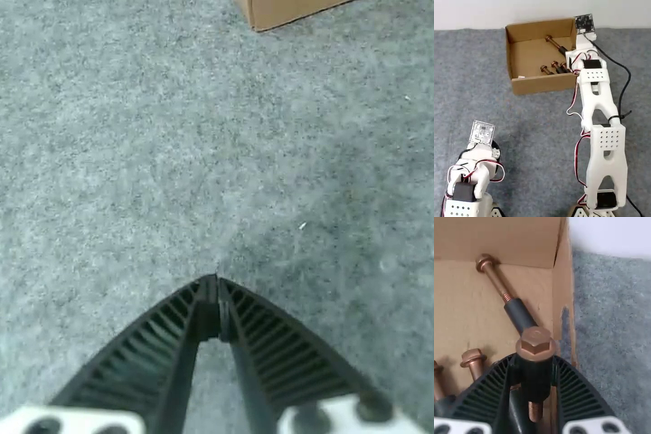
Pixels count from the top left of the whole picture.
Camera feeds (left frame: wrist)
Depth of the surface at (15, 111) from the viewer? About 22.0 centimetres.
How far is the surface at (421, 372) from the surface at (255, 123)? About 12.7 centimetres.
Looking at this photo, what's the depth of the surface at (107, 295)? About 17.5 centimetres.
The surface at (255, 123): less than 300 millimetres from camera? Yes.
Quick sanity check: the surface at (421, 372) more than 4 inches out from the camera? Yes.
